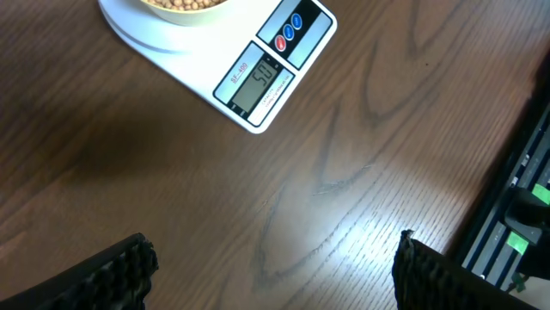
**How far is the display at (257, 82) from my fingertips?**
~21.0cm

